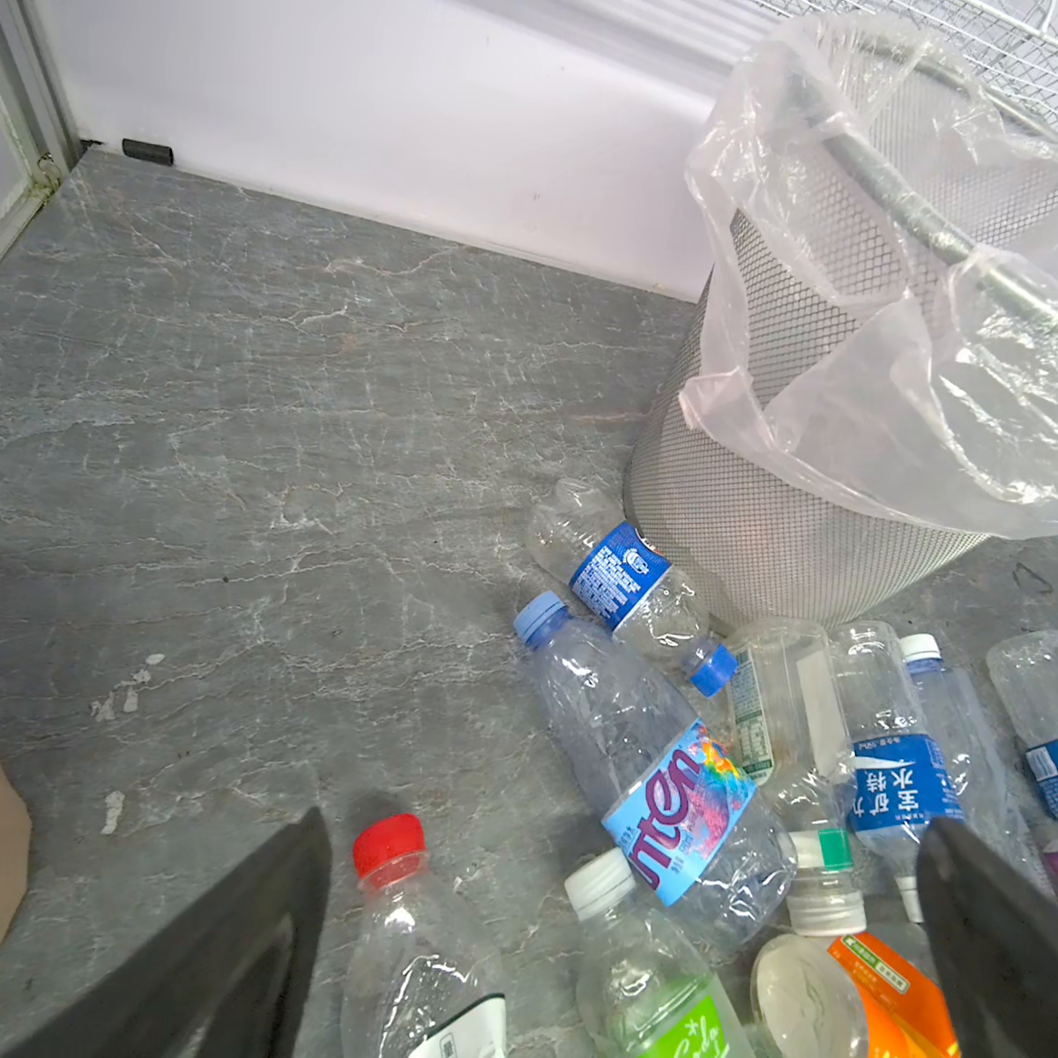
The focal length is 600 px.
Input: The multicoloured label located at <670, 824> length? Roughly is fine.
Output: 0.08m
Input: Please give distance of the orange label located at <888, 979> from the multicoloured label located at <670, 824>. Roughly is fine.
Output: 0.14m
